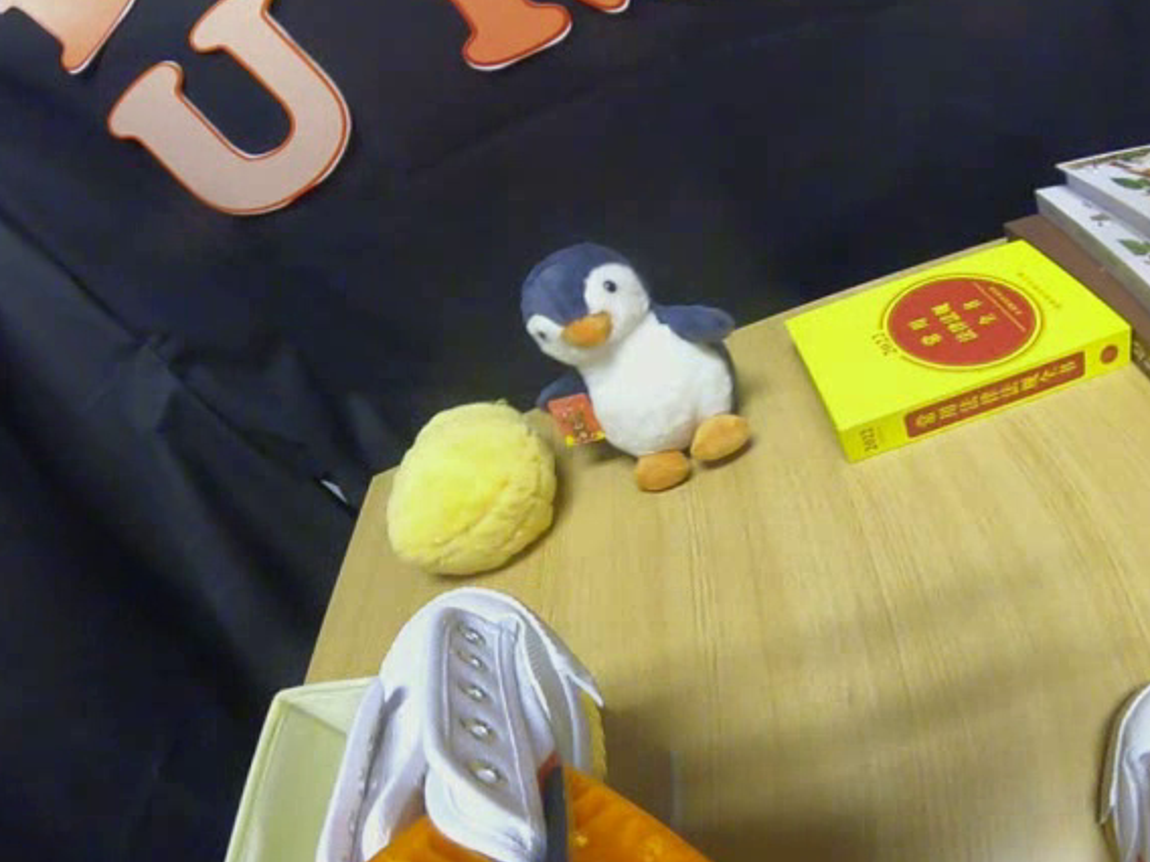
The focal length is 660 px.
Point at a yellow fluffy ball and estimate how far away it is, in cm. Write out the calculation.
Pixel: (472, 488)
Edge pixels: (385, 489), (559, 489)
Apparent size = 559 - 385 = 174 px
True size ≈ 15.2 cm
Distance = focal length × true size / apparent size = 660 × 15.2 / 174 = 57.7 cm
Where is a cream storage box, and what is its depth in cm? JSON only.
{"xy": [276, 820], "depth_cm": 31.7}
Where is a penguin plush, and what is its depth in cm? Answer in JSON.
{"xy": [630, 365], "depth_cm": 51.6}
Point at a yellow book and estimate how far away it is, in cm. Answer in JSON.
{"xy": [954, 345], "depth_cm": 43.8}
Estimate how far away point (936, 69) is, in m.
0.430
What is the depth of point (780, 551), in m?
0.455
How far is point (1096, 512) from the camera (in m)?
0.318
